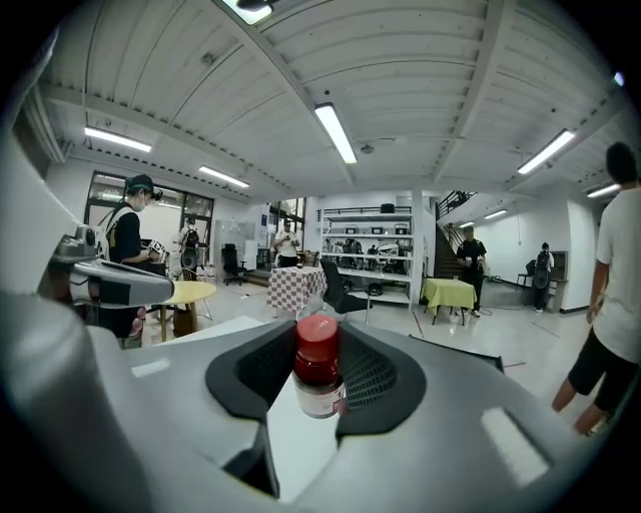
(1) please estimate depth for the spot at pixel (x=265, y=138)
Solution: The camera is 213.2 cm from the spot at pixel (x=265, y=138).
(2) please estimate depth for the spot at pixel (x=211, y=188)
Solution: The camera is 395.6 cm from the spot at pixel (x=211, y=188).
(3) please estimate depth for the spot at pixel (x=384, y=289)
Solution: The camera is 327.4 cm from the spot at pixel (x=384, y=289).
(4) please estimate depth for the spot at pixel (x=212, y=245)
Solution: The camera is 421.4 cm from the spot at pixel (x=212, y=245).
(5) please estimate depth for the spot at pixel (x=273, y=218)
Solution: The camera is 585.6 cm from the spot at pixel (x=273, y=218).
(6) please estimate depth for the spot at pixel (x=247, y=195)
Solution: The camera is 495.2 cm from the spot at pixel (x=247, y=195).
